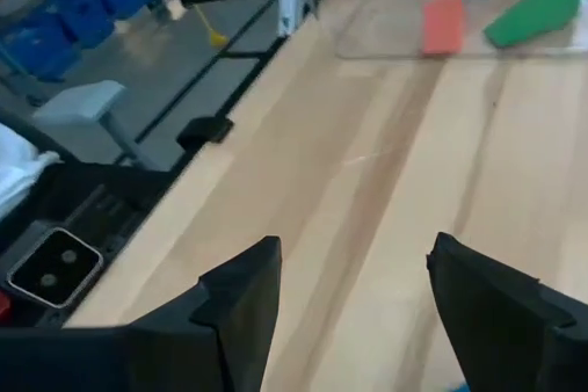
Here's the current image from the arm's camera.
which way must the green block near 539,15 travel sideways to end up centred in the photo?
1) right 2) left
2
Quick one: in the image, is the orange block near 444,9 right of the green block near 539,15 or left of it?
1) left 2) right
1
